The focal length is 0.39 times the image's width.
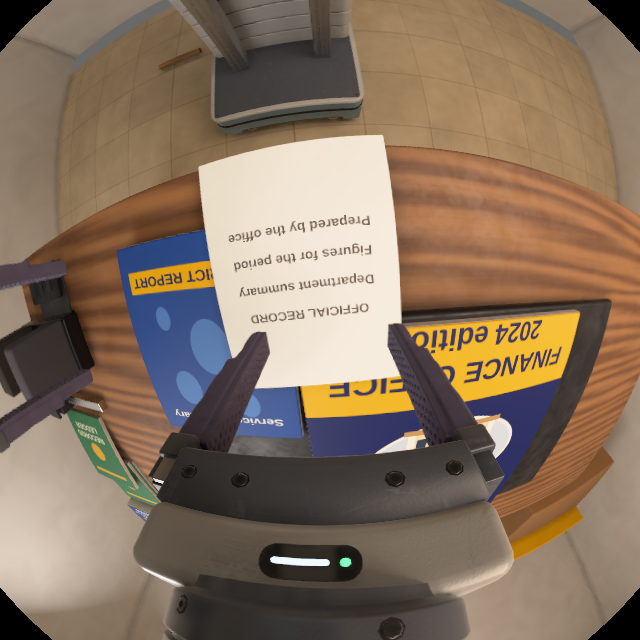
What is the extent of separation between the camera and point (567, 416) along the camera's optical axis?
38.7 cm

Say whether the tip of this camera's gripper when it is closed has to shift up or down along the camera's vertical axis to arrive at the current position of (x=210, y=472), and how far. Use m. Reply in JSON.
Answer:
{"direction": "down", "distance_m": 0.026}

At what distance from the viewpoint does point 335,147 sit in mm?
231

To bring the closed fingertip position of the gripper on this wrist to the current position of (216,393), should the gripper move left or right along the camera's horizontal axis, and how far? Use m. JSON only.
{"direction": "left", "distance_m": 0.051}

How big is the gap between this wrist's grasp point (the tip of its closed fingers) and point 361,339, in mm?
141

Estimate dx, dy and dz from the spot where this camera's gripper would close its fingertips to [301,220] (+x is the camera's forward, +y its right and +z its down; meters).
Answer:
(0.092, -0.025, -0.121)

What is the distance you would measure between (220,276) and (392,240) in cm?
20.4

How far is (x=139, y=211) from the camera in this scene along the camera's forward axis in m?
0.29

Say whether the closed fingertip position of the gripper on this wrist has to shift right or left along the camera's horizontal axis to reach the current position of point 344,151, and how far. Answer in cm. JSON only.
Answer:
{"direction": "right", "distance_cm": 2.2}

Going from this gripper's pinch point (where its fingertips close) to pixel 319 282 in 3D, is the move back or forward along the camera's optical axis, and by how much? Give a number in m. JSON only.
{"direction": "forward", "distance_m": 0.113}

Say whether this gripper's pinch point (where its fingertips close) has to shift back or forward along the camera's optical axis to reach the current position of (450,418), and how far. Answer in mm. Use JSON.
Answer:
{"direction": "back", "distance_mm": 93}

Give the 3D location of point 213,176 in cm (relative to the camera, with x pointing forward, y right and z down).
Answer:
(24.4, -12.5, -16.9)

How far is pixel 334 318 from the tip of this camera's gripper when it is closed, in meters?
0.13

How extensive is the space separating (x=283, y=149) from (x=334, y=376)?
282 mm

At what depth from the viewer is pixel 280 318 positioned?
11.67 inches

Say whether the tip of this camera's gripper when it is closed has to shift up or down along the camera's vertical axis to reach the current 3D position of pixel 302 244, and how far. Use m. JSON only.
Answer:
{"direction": "up", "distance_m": 0.096}

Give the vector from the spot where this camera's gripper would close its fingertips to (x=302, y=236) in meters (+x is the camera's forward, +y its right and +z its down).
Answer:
(0.098, -0.024, -0.104)

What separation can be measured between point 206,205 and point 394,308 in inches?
10.05

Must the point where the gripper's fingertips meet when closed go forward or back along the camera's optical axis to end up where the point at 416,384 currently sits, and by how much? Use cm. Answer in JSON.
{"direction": "back", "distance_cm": 6.4}

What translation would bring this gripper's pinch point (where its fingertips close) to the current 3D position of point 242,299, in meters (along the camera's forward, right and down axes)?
(0.123, -0.098, -0.037)
